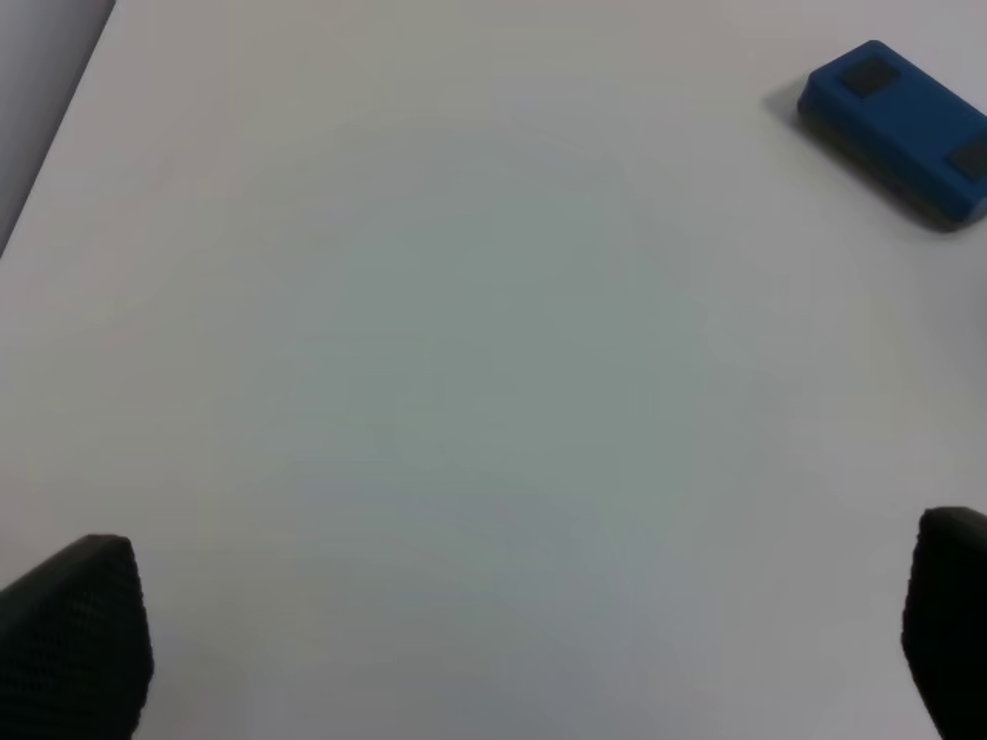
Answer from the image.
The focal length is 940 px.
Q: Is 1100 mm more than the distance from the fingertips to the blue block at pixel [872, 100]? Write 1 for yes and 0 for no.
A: 1
